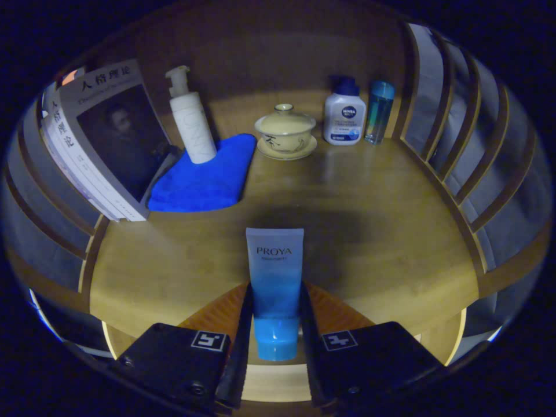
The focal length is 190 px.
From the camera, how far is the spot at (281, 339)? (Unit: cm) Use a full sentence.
From where the picture was taken, the spot at (281, 339) is about 10.3cm away.
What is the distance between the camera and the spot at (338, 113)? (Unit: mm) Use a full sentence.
The distance between the lens and the spot at (338, 113) is 226mm.
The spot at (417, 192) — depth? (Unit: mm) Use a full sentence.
The depth of the spot at (417, 192) is 209mm.
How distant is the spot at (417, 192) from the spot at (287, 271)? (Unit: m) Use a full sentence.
Measured in 3D, the distance from the spot at (287, 271) to the spot at (417, 192) is 0.225m.
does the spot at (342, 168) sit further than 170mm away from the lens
Yes
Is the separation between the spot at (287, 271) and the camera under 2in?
No
